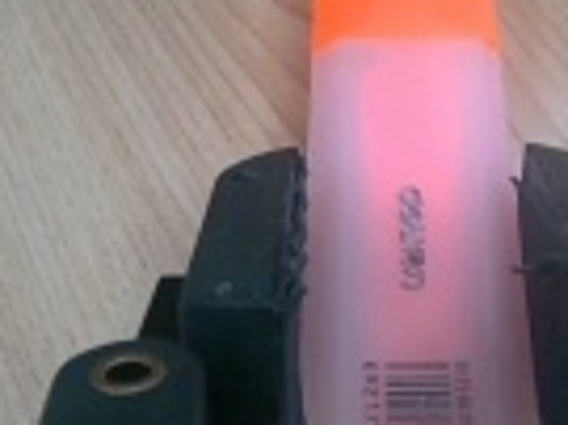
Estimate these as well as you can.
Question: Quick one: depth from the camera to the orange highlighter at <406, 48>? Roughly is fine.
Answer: 0.09 m

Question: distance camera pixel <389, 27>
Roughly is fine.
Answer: 0.09 m

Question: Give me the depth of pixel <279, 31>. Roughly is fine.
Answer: 0.14 m

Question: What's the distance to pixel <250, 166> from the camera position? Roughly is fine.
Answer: 0.09 m

